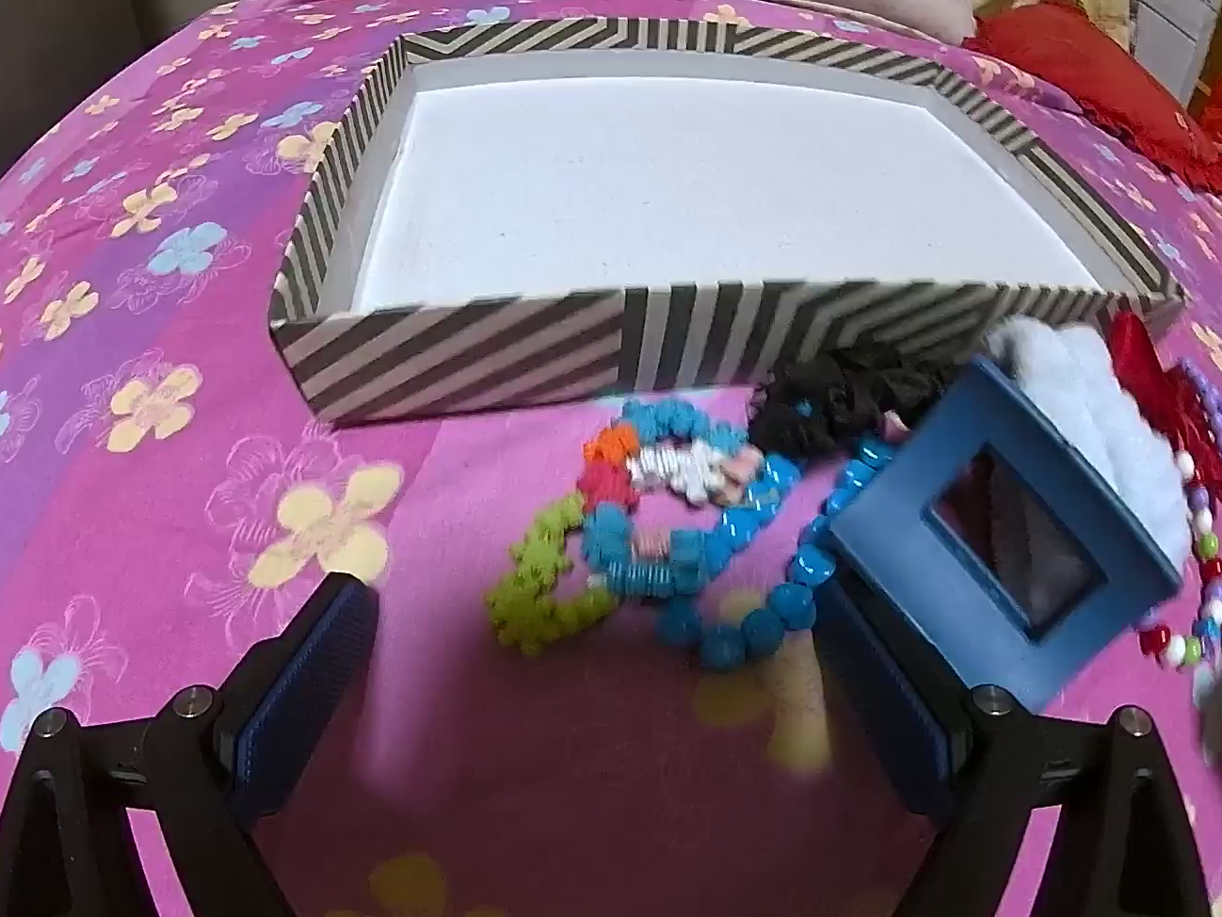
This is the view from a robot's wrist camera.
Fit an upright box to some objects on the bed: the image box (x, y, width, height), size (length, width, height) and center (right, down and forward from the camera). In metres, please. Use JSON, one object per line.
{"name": "striped white box", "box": [268, 18, 916, 406], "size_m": [0.387, 0.239, 0.037], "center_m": [0.093, -0.130, 0.201]}

